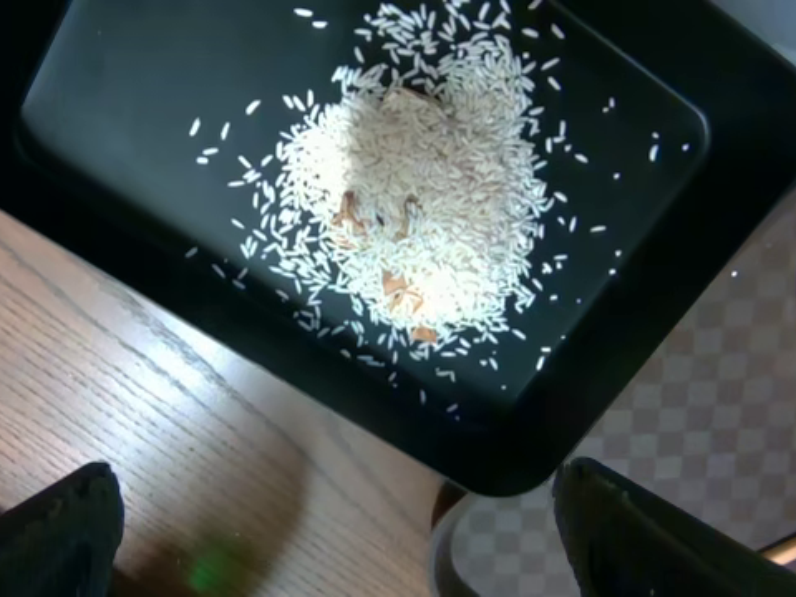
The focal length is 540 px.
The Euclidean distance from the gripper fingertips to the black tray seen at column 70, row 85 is 20.2 cm.
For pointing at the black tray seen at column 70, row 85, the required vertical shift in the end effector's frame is up.
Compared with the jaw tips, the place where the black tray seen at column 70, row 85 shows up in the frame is higher.
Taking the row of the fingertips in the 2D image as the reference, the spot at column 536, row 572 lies below it.
